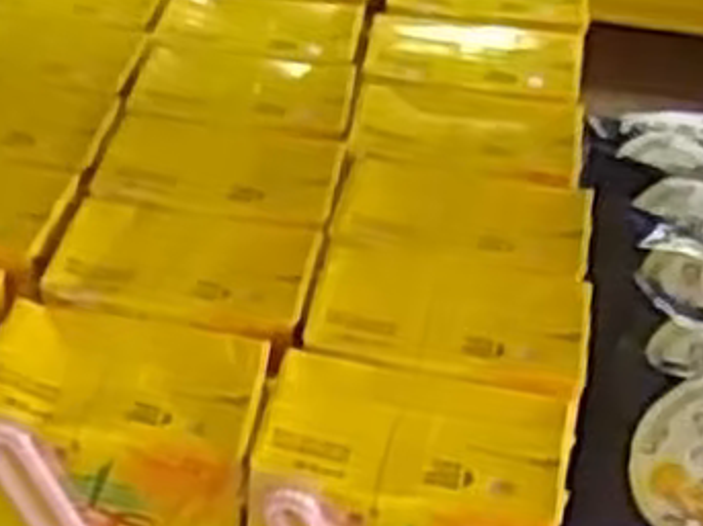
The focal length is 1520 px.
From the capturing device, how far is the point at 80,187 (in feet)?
1.303

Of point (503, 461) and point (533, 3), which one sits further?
point (533, 3)

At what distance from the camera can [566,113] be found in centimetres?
44.1

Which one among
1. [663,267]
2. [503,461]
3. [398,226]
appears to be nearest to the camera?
[503,461]

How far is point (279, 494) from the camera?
0.316 metres

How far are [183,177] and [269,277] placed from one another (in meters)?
0.051

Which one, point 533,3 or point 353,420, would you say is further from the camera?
point 533,3

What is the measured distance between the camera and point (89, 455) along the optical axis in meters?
0.324

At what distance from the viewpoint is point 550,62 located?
46.8 cm

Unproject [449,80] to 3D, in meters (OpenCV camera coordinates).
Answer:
(0.029, -0.054, 0.458)

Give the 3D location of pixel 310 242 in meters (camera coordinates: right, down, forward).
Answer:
(-0.010, -0.005, 0.384)

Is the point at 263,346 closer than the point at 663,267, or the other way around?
the point at 263,346

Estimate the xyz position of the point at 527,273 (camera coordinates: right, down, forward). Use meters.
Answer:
(0.042, 0.002, 0.379)

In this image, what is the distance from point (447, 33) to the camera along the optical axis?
48.2 centimetres

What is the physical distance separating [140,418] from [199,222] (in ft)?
0.251

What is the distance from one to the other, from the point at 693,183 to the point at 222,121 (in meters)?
0.183

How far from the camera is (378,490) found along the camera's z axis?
0.315 metres

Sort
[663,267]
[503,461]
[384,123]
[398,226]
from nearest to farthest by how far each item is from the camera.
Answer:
[503,461]
[398,226]
[384,123]
[663,267]

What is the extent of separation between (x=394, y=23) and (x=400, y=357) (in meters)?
0.169

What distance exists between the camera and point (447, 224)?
0.393 meters

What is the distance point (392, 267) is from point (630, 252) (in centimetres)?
14.2

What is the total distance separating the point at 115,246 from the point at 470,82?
0.430 feet

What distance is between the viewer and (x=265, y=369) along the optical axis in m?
0.343
